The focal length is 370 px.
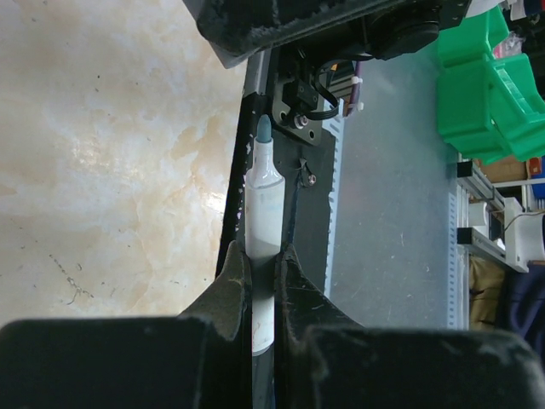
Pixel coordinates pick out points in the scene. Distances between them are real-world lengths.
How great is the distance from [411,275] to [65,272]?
0.434 meters

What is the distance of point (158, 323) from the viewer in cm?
3.3

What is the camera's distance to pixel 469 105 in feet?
1.931

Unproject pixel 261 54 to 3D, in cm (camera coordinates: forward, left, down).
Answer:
(31.3, 1.0, -12.7)

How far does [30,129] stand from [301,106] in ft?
0.685

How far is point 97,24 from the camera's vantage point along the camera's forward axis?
0.208 meters

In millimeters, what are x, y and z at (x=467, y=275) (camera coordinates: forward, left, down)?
(690, -363, 133)

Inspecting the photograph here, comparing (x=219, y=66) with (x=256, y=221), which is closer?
(x=256, y=221)

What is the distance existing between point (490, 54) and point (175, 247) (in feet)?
1.989

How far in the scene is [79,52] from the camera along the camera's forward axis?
20.0 cm

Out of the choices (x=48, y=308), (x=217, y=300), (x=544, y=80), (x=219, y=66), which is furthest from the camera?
(x=544, y=80)

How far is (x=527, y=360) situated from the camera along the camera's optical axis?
0.104 ft

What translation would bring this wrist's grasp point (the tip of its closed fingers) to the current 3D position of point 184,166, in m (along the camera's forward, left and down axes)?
(0.097, 0.057, -0.045)

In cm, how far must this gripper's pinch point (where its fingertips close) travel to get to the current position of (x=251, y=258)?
2.8

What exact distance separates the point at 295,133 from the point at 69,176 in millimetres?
189

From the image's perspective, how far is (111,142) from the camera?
210 millimetres

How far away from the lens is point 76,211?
0.193 m

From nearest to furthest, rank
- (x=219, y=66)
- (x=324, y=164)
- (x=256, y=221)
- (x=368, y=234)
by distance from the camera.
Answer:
(x=256, y=221) < (x=219, y=66) < (x=324, y=164) < (x=368, y=234)

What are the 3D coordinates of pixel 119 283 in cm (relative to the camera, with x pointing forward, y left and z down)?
(20.8, 8.7, 4.5)

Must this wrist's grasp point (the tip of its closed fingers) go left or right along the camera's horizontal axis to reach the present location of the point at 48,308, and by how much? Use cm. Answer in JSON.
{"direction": "left", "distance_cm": 10.9}

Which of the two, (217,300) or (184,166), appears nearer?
(217,300)

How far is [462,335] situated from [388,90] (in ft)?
1.665

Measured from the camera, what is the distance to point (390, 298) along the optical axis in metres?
0.448

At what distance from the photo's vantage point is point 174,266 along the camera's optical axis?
0.773 feet

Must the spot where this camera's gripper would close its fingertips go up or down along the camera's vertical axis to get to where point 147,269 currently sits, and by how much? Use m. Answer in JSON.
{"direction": "down", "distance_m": 0.020}

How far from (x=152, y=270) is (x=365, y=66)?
35.9cm

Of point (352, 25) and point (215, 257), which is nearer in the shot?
point (215, 257)
